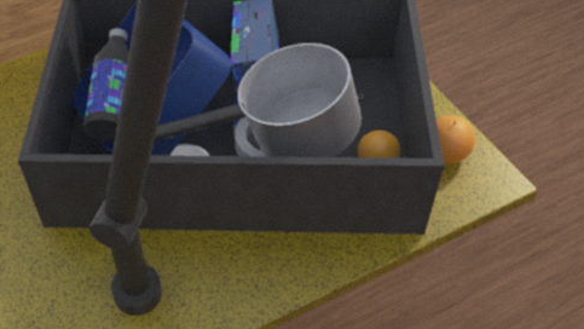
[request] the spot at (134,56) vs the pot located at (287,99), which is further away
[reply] the pot located at (287,99)
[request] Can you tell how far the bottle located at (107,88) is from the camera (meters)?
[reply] 1.17 metres
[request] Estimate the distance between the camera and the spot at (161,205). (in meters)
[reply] 1.16 metres
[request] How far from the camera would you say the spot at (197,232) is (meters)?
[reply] 1.21 metres
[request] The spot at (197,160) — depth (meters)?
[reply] 1.08 metres
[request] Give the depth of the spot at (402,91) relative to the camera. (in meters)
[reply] 1.36 metres
